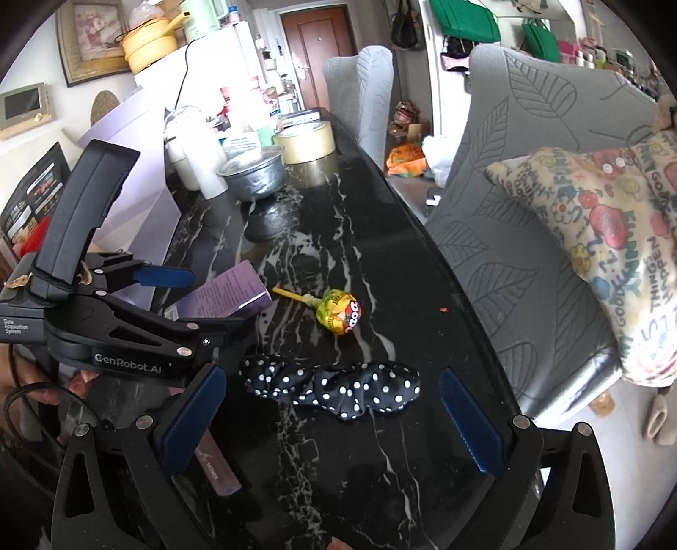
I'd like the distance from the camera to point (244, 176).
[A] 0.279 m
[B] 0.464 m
[A] 0.279 m

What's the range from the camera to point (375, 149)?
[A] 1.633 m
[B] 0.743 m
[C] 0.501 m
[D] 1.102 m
[C] 0.501 m

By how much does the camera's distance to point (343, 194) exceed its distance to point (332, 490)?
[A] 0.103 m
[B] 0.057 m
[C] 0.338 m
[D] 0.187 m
[D] 0.187 m

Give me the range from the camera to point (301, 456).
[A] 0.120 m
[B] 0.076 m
[A] 0.120 m

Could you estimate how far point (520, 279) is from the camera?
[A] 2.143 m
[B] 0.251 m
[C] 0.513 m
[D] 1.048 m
[B] 0.251 m

